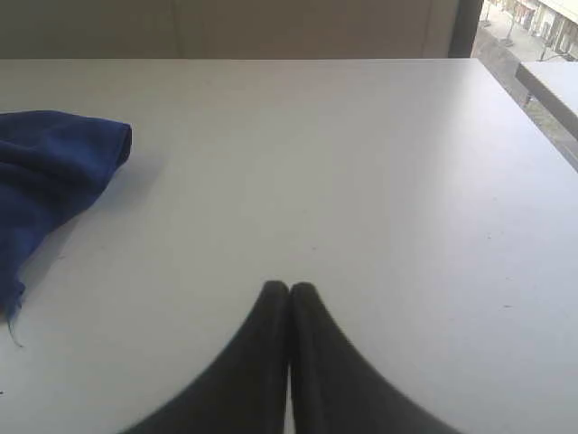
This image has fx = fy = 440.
Judging from the image, how far is the spot at pixel (23,364) from the spot at pixel (368,64)?
(A) 0.82 meters
(B) 0.58 meters

B

At what distance from the camera does the spot at pixel (85,347) appear?
(A) 0.07 meters
(B) 0.29 meters
(C) 0.14 meters
(D) 0.60 meters

B

Please identify which of the spot at pixel (368,64) and the spot at pixel (23,364) is nearest the camera.
(A) the spot at pixel (368,64)
(B) the spot at pixel (23,364)

B

Would you say the spot at pixel (50,68) lies more than 0.4 meters from where the camera is?
(A) No
(B) Yes

B

Say whether the spot at pixel (96,31) sits closer to the lens than the spot at pixel (489,329) does.
(A) Yes
(B) No

B

From the camera, how far is the spot at pixel (45,398)?
(A) 0.14 meters
(B) 0.26 meters

B

How far do you reckon the spot at pixel (96,31) is from the spot at pixel (489,329)?
(A) 0.44 meters
(B) 0.91 meters
(C) 0.63 meters

B

